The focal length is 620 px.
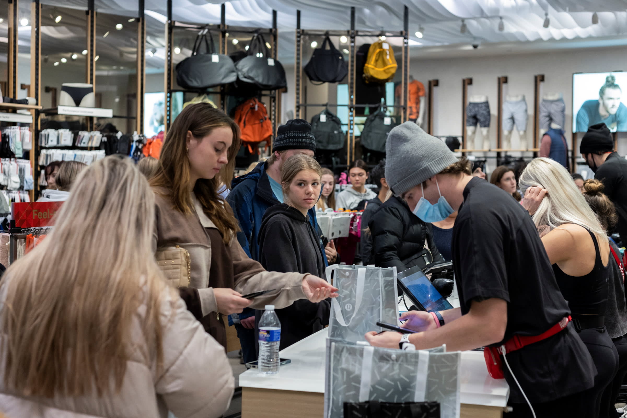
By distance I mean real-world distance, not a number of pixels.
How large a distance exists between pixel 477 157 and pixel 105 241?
1141 centimetres

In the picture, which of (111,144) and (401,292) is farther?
(111,144)

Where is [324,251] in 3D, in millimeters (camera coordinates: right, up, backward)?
(51, -201, -2922)

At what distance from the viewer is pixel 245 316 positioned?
9.05 feet

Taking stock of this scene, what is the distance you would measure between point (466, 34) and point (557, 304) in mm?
9477

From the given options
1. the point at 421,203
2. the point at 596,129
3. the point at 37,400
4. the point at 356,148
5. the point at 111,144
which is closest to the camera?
the point at 37,400

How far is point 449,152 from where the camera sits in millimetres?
1884

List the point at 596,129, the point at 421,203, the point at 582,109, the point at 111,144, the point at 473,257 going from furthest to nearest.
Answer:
the point at 582,109 > the point at 111,144 > the point at 596,129 > the point at 421,203 > the point at 473,257

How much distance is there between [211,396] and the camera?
1.33m

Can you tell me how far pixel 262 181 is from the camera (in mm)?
3062

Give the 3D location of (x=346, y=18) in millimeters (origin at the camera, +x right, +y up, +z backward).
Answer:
(520, 3024, -9766)

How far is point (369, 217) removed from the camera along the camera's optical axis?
16.1 feet

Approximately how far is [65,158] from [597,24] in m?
7.99

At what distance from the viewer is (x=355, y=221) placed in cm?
614

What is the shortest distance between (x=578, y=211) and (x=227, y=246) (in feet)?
4.63

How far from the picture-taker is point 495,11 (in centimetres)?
878

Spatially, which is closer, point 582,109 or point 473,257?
point 473,257

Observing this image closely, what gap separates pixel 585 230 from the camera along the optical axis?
238 cm

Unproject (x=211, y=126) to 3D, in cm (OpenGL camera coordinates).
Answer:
(-33, 27, -199)

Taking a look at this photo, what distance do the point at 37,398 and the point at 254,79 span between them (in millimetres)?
7524

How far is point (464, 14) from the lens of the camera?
29.4 ft

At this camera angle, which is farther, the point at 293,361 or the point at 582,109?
the point at 582,109

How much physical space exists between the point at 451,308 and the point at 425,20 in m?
7.96
